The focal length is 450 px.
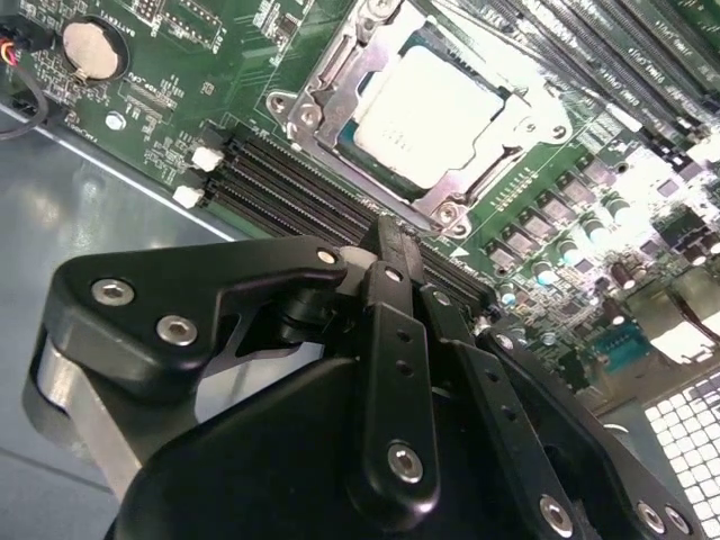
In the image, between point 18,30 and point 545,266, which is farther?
point 545,266

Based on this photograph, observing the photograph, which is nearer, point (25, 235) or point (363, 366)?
point (363, 366)

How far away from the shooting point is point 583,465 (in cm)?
9.4

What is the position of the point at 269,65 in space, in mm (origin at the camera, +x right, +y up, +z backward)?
(-34, 76, -168)

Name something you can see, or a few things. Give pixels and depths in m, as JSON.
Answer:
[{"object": "motherboard socket", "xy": [327, 84], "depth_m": 0.165}, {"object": "cpu", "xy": [428, 107], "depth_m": 0.164}]

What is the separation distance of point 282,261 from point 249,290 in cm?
1.4

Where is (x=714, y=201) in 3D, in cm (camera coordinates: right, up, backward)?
(15.1, 2.7, -18.6)

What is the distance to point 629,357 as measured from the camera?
0.742 feet

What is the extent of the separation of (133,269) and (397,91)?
0.118 metres

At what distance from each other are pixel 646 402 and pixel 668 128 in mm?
126

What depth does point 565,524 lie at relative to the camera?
65 mm

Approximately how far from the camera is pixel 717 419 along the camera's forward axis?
183 millimetres

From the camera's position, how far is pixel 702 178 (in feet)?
0.590

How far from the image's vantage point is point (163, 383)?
0.068m

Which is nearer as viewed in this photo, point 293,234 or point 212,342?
point 212,342

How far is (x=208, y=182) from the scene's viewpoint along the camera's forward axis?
0.183 meters

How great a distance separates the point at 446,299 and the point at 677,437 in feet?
0.475

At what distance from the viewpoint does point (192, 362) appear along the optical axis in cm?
6.9
